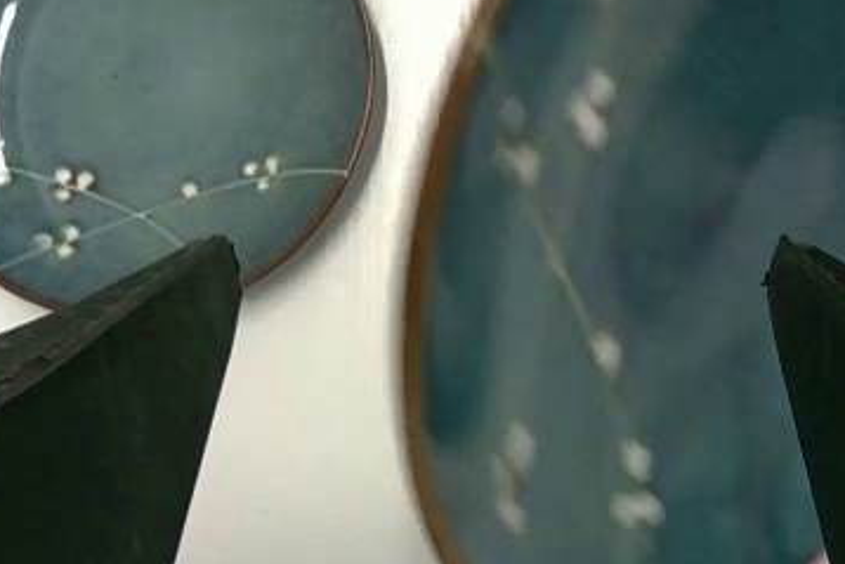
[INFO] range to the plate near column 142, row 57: 42.6 centimeters.
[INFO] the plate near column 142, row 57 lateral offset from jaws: Left 17.6 centimeters.
